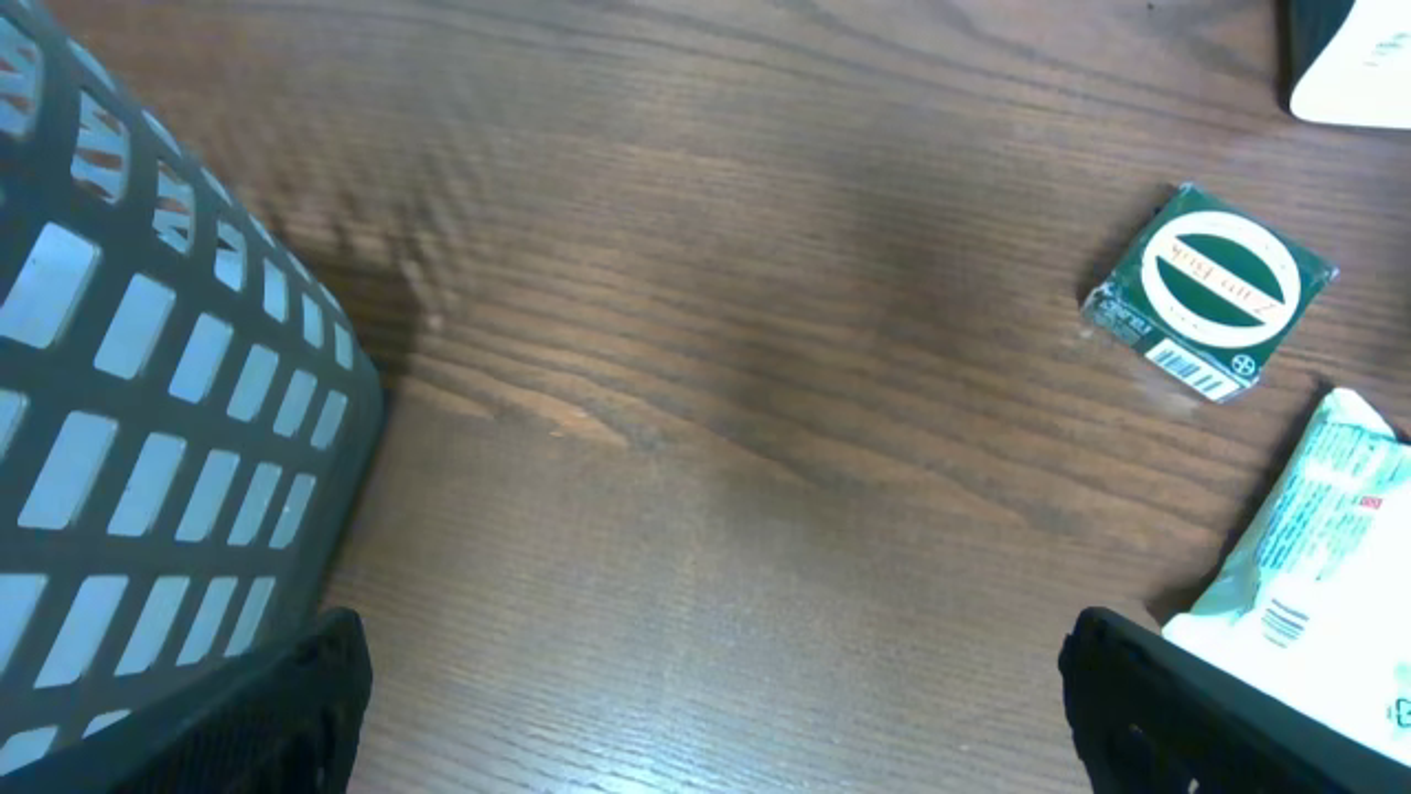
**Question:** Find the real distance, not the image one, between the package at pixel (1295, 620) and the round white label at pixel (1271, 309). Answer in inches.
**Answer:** ~4.5 inches

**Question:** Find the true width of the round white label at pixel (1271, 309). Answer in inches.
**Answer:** About 2.2 inches, judging by the image.

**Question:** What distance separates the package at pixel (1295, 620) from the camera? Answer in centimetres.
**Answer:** About 26.0 centimetres from the camera.

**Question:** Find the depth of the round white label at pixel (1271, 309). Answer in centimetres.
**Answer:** I'd estimate 26.8 centimetres.

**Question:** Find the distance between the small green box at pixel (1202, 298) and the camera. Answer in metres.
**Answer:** Around 0.272 metres.

